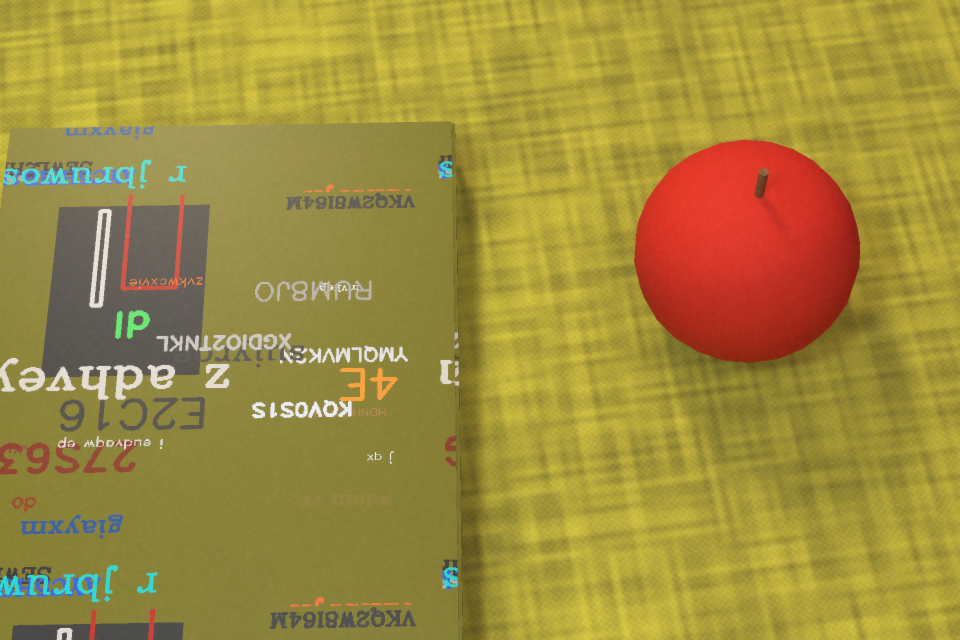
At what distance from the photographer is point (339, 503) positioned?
491 mm

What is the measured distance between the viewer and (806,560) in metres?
0.51

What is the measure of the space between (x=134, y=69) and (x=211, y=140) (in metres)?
0.05

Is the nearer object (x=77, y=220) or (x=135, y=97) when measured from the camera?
(x=77, y=220)

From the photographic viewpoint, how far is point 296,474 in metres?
0.49

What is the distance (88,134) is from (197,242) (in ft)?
0.17

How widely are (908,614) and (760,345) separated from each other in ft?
0.26

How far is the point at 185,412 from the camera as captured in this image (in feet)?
1.66

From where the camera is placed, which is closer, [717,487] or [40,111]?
[717,487]

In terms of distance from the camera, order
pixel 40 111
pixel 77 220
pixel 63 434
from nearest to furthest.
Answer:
pixel 63 434 < pixel 77 220 < pixel 40 111

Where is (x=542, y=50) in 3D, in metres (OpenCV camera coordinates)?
(0.019, -0.083, 0.590)

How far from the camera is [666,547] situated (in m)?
0.51

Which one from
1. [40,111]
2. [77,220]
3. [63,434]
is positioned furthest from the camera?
[40,111]

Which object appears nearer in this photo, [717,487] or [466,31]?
[717,487]

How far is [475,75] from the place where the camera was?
1.921 feet

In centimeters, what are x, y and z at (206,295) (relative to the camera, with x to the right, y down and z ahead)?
(-7.5, -0.7, 52.3)

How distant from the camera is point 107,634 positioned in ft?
1.55

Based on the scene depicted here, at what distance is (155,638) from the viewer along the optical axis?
0.47 m

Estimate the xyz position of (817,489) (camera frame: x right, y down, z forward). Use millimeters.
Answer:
(91, 46, 515)

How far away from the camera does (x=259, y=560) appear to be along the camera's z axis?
483 millimetres

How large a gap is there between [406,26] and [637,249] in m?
0.13

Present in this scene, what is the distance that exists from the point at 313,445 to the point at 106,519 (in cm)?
5.6
